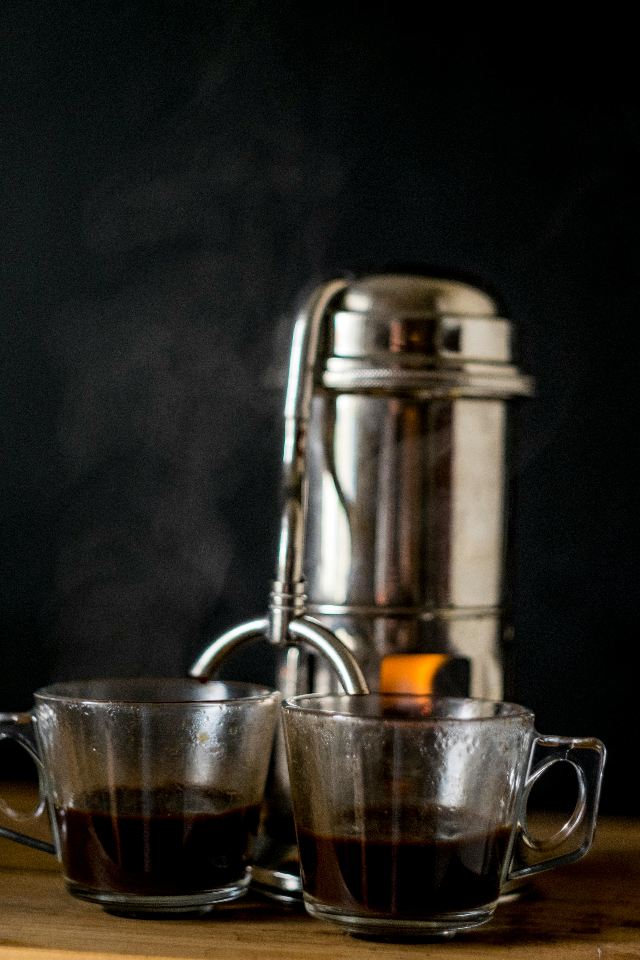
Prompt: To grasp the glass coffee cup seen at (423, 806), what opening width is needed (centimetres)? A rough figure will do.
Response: Approx. 9 cm

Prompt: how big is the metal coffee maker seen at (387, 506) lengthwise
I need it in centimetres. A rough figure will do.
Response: Approx. 23 cm

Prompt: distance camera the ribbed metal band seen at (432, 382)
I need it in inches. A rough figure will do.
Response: Approx. 23 in

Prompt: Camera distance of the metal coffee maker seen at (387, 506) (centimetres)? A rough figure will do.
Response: Approx. 58 cm

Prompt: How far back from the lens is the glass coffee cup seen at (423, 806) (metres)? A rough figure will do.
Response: Approx. 0.50 m

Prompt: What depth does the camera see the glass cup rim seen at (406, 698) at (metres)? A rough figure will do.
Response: Approx. 0.55 m

